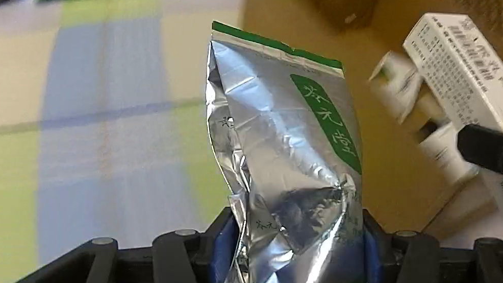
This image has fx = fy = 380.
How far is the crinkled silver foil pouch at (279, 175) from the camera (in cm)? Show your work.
Actual size ≈ 4.9 cm
Edges: (223, 175), (361, 176)
Size in pixels = √((361 - 223)² + (176 - 175)²) = 138 px
Distance from the camera = focal length · actual size / size in pixels = 380 · 4.9 / 138 = 13.5 cm
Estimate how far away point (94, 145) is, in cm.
32.6
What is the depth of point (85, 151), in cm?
31.9
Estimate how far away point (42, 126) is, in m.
0.323
